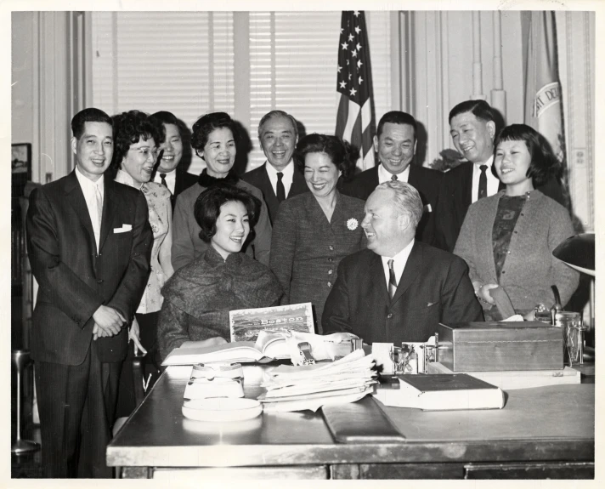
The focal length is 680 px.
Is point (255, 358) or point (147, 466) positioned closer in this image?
point (147, 466)

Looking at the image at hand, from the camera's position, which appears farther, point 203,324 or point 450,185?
point 450,185

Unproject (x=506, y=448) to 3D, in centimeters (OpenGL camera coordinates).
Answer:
(48, -48, -161)

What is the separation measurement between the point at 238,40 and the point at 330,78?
0.87 m

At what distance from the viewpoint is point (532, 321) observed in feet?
8.02

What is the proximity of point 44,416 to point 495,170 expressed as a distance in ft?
8.93

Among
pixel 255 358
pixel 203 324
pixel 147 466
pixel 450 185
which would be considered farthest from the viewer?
pixel 450 185

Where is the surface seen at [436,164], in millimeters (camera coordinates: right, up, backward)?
(1034, 617, -5250)

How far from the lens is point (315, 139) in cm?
389

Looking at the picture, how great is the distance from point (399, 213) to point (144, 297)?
1.65 m

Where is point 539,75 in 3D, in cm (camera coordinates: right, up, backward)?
(192, 137, -548)

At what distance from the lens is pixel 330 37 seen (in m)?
6.00

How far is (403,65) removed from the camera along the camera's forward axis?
6.01 m

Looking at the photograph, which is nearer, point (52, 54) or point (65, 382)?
point (65, 382)

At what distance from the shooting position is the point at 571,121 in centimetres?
546

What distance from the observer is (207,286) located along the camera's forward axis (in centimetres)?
329

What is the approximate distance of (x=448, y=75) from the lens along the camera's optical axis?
5879mm

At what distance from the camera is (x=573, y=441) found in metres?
1.62

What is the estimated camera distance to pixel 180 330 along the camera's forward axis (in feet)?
10.3

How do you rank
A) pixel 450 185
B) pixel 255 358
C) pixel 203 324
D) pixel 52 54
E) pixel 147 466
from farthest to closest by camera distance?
pixel 52 54 → pixel 450 185 → pixel 203 324 → pixel 255 358 → pixel 147 466

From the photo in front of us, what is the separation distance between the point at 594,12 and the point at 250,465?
2.34 m

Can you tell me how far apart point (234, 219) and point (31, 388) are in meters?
2.48

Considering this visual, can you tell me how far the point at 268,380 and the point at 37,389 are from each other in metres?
1.85
